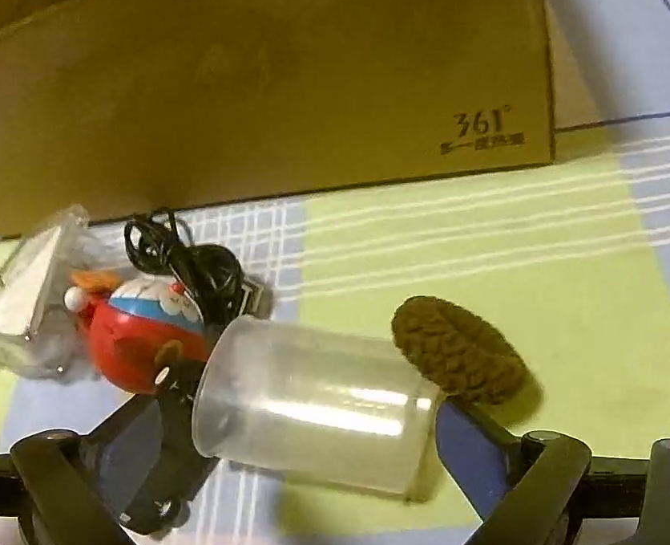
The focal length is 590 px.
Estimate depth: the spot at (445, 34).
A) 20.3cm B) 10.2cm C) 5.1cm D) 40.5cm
A
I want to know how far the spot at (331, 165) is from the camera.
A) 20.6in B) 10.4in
B
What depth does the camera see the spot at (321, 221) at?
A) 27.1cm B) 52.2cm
A
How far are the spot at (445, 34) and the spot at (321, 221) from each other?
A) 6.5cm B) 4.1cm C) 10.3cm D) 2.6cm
C
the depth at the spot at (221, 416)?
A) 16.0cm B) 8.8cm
A
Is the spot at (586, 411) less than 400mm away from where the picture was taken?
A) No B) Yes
B
